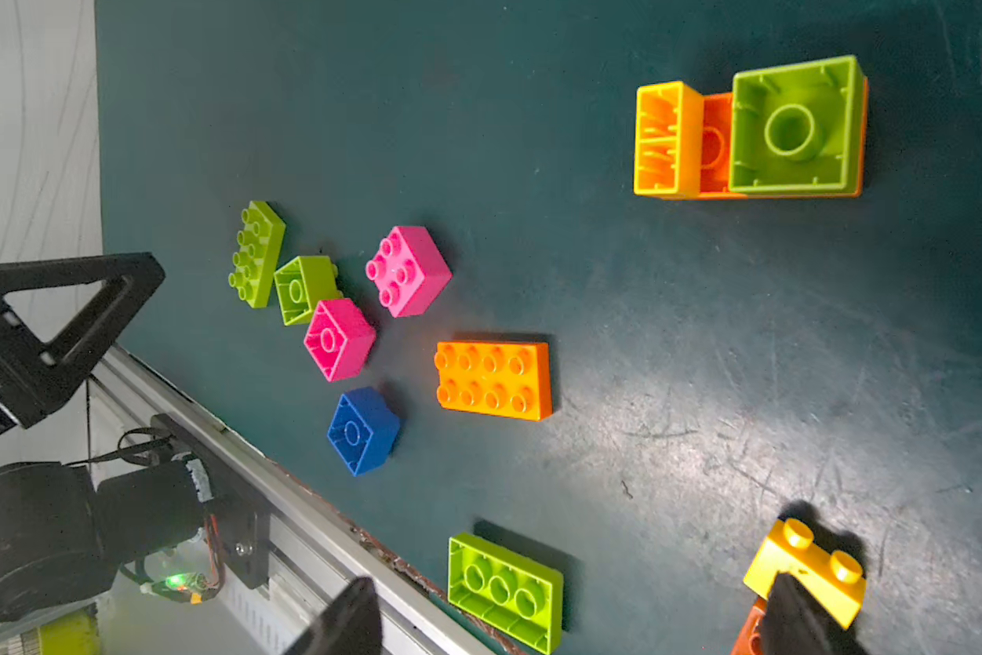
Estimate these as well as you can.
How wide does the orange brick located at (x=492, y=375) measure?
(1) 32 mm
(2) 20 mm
1
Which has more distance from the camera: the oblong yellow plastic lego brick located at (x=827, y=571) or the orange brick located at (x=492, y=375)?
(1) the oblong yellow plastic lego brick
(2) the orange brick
2
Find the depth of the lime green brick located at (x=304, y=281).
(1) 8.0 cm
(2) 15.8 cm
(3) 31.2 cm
3
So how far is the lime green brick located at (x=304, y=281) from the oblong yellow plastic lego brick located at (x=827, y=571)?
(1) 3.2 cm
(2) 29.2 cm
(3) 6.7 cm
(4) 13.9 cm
2
